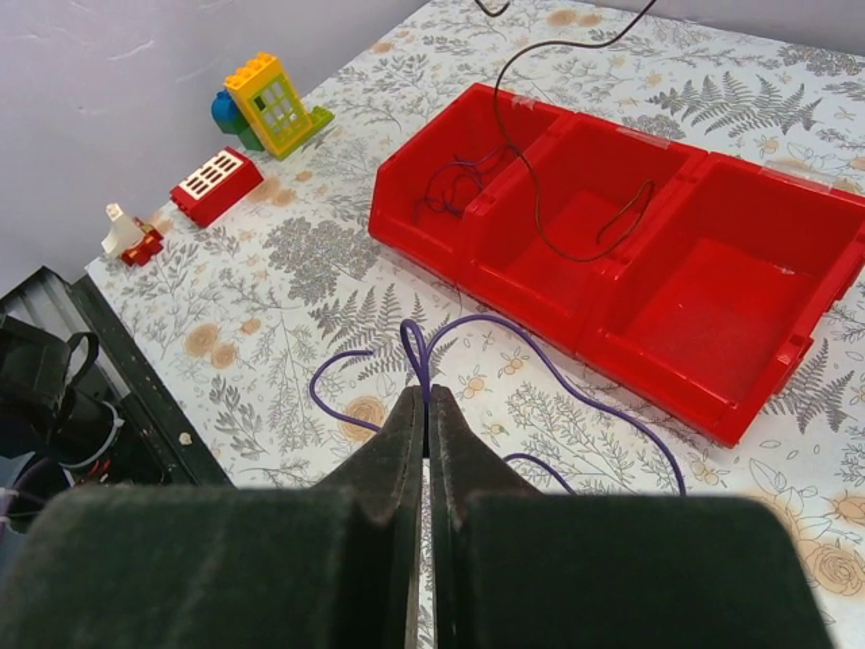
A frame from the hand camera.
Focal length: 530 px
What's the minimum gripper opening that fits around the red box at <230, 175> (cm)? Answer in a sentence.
The estimated width of the red box at <230, 175> is 6.1 cm.
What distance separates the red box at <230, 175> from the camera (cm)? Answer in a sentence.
The distance from the camera to the red box at <230, 175> is 64.1 cm.
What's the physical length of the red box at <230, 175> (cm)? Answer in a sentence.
Based on the photo, the length of the red box at <230, 175> is estimated at 9.9 cm.
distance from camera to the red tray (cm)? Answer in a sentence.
The z-distance from the camera to the red tray is 41.2 cm.
